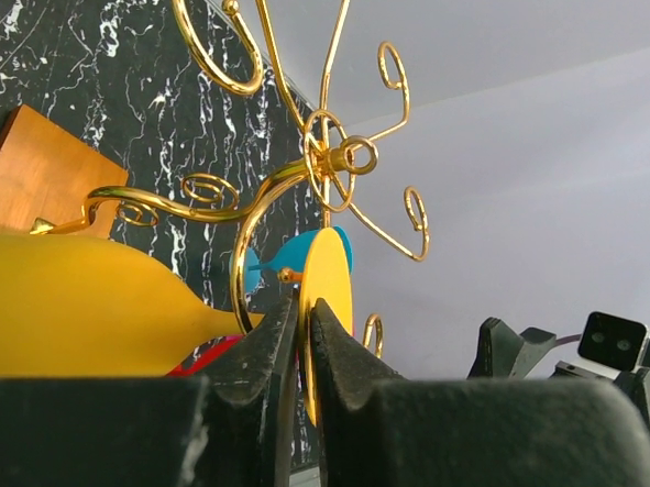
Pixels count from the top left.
1. How far off is point (x=399, y=346) from whoever took this picture in cm?
82.2 centimeters.
2. Give me the depth of point (x=602, y=124). In cm, please.
76.0 centimeters.
3. What distance separates point (x=428, y=128) from the camera in cm?
93.4 centimeters.
4. From this vantage point, how far off is point (x=437, y=269) in cm?
82.7 centimeters.
5. What's the length of the vector from point (x=428, y=128) to point (x=437, y=269) in cm?
31.6 centimeters.
6. Say the depth of point (x=559, y=228). In cm, please.
74.0 centimeters.
